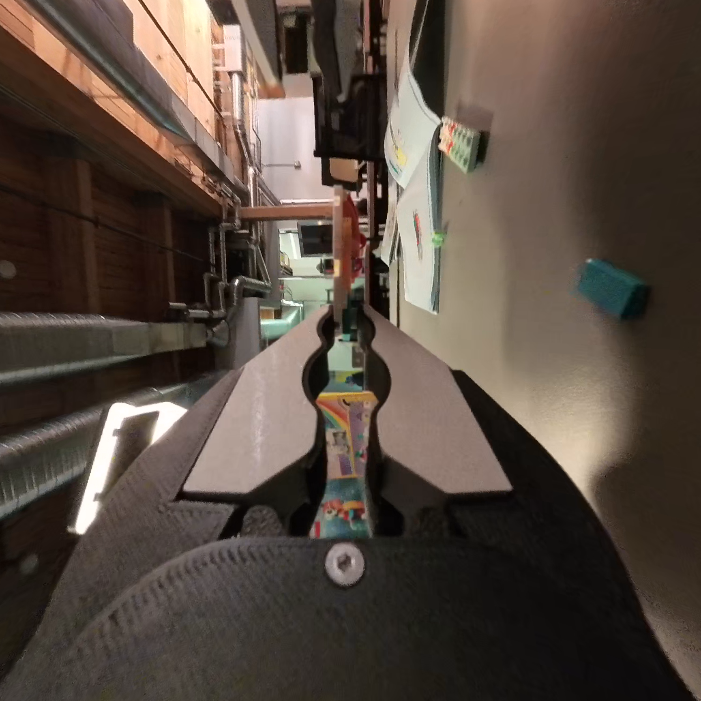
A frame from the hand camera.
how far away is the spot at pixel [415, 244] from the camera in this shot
~30.3 centimetres.
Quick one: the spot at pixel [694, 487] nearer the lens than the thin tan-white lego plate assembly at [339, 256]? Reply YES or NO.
YES.
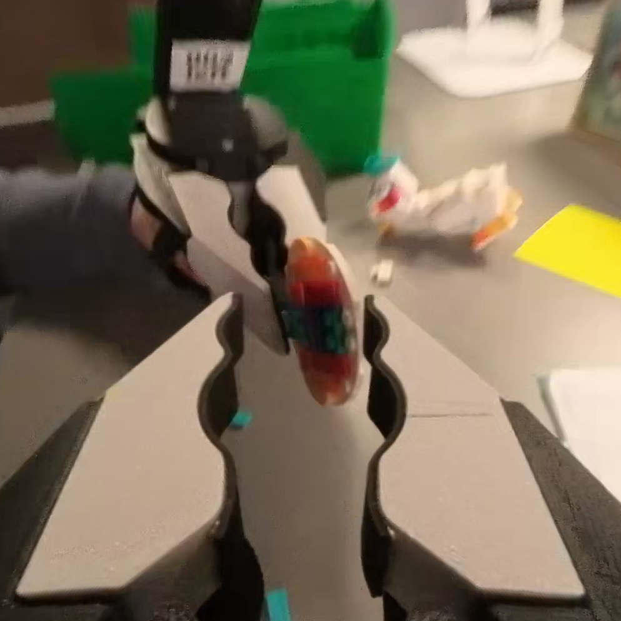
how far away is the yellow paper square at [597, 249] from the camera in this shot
~35.6 centimetres.
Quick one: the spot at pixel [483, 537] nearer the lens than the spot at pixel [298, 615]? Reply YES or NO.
YES.
